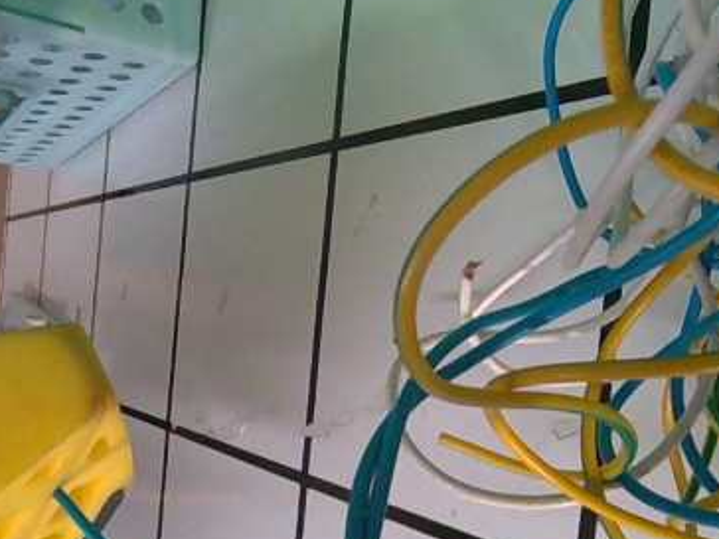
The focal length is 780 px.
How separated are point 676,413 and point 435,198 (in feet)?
0.279

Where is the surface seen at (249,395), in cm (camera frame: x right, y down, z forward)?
(-3.7, 4.3, 26.0)

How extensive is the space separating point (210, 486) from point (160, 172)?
0.458 feet

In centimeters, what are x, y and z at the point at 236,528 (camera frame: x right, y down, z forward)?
(-4.2, 8.8, 25.8)

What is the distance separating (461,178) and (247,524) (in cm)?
13.7

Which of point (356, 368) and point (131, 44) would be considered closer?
point (356, 368)

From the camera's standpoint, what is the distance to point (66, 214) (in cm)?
44.3

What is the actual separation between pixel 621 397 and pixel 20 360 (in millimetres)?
104

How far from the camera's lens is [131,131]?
37.2 cm

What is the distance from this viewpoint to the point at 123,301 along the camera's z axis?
1.179 feet

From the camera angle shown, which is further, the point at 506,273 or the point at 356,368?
the point at 356,368

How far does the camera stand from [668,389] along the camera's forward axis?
139 millimetres

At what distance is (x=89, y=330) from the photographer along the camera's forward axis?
1.290 feet

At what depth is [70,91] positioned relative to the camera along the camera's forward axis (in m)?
0.332

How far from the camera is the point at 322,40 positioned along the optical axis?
249 mm

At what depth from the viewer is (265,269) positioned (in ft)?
0.856

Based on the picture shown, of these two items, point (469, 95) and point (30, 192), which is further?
point (30, 192)
